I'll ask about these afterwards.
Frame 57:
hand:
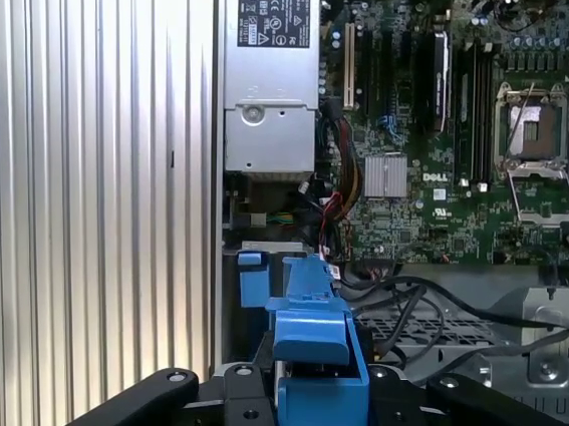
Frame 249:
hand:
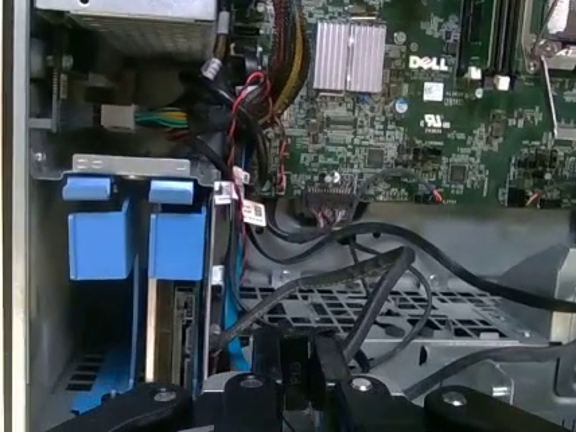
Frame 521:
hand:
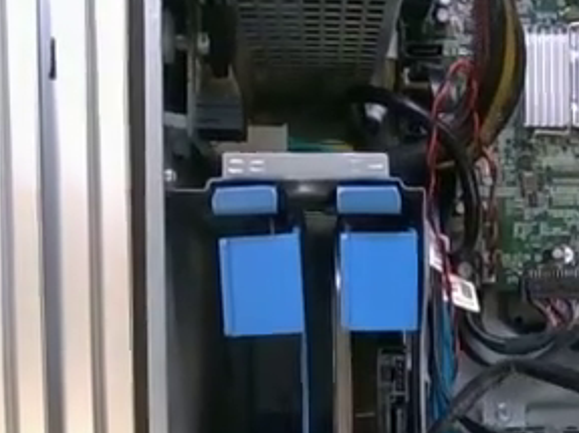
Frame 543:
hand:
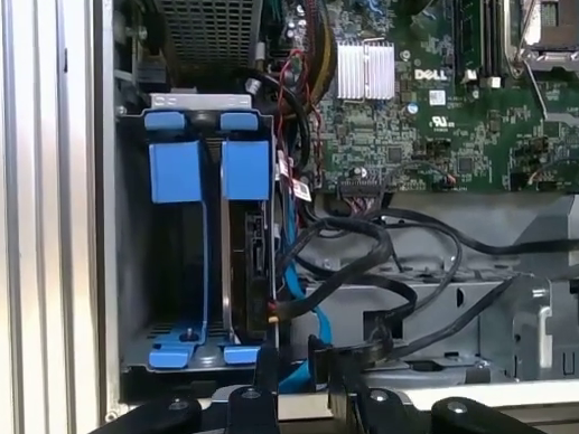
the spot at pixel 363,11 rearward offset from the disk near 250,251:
6 in
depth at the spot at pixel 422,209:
14 in
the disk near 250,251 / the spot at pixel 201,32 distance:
5 in
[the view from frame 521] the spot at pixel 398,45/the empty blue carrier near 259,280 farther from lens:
The spot at pixel 398,45
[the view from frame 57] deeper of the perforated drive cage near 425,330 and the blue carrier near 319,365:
The perforated drive cage
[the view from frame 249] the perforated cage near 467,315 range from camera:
13 in
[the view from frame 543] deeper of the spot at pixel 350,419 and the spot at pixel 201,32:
The spot at pixel 201,32
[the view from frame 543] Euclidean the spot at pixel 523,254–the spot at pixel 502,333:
3 in
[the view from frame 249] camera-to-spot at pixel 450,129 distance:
14 in
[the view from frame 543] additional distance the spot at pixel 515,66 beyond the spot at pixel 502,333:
5 in
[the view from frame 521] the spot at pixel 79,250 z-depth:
15 in
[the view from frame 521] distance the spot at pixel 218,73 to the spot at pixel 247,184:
2 in
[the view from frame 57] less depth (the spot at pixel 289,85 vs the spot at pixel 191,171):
The spot at pixel 289,85
